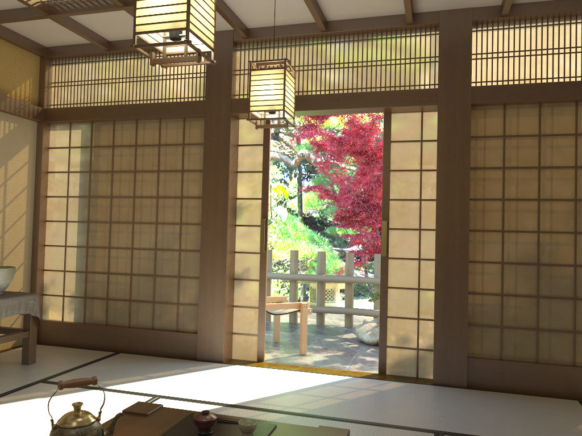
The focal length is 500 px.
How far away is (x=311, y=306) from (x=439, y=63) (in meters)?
3.97

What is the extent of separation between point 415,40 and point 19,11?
10.9ft

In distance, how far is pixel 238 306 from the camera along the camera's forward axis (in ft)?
15.3

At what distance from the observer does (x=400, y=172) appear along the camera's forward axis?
4300 millimetres

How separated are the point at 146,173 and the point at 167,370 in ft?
6.10

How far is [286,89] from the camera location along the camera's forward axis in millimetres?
2920

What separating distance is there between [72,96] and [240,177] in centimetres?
199

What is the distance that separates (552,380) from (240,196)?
2.96 meters

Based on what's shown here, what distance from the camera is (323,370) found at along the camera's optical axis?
4329 mm

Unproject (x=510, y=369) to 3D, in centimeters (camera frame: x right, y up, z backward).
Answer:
(168, -116, -386)

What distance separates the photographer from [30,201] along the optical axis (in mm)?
5053

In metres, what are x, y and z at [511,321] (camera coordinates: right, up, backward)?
(1.71, -0.80, -3.92)

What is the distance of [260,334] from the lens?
4579 mm

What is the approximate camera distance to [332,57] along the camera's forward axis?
14.4ft

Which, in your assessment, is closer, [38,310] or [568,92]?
[568,92]

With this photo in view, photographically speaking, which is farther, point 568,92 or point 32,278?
point 32,278

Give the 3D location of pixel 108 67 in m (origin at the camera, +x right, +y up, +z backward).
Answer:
(-1.82, 1.50, -5.01)

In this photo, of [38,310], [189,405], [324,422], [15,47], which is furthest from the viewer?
[15,47]

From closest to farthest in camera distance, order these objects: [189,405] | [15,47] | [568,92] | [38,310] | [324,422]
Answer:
[324,422]
[189,405]
[568,92]
[38,310]
[15,47]

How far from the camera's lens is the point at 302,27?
4.38 metres

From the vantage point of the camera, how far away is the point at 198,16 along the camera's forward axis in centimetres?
183

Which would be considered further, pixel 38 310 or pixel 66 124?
pixel 66 124

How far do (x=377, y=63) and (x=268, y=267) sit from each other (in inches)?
149
